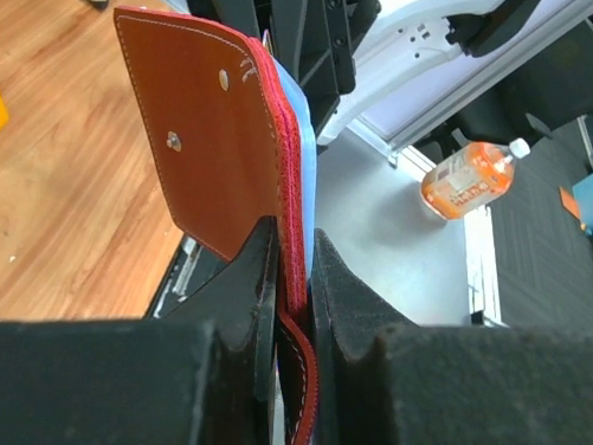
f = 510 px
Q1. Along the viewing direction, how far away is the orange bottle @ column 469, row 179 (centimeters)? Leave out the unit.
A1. 89.9

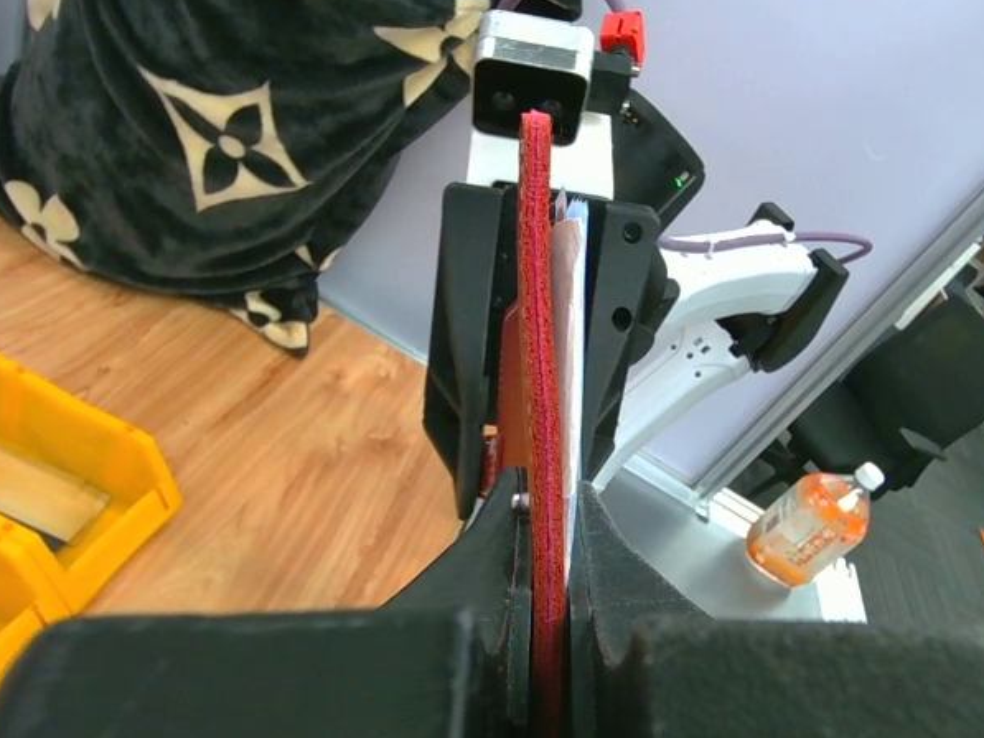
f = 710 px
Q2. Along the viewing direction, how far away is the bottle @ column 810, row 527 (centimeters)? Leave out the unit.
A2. 90.8

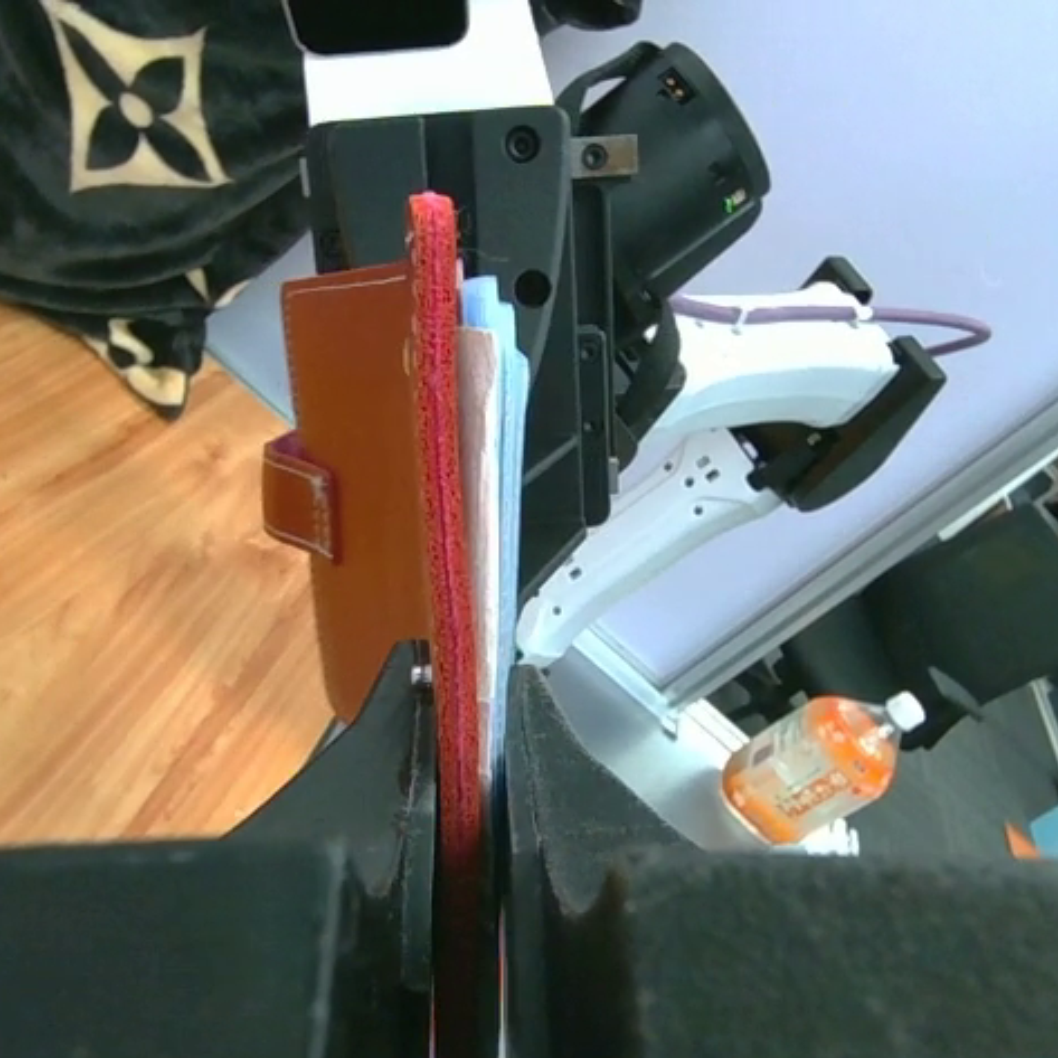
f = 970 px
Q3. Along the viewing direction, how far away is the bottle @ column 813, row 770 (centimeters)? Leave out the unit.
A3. 90.3

